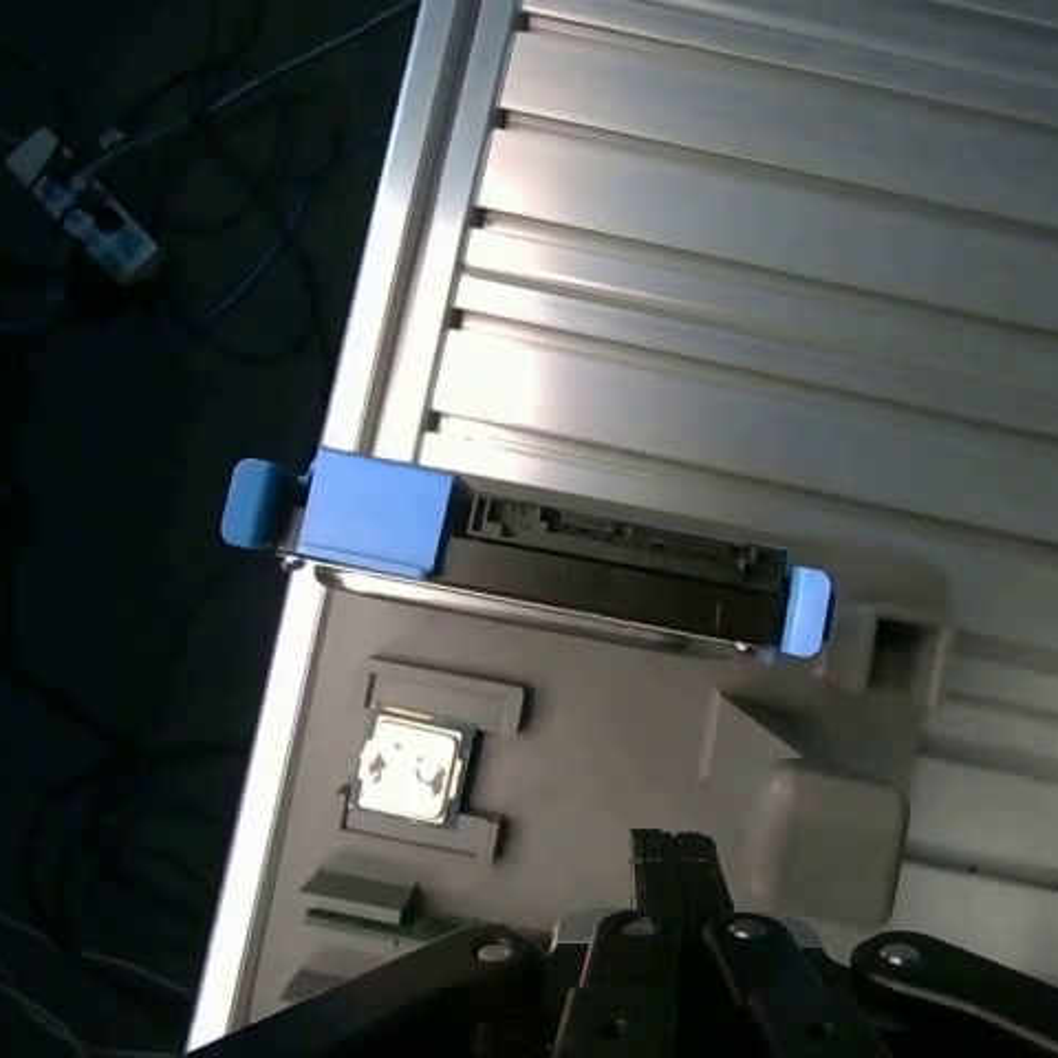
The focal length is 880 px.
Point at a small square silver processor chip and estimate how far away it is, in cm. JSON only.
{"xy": [413, 759], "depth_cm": 30.2}
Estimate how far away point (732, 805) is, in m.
0.314
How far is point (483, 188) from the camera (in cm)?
33.0
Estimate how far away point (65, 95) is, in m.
1.157
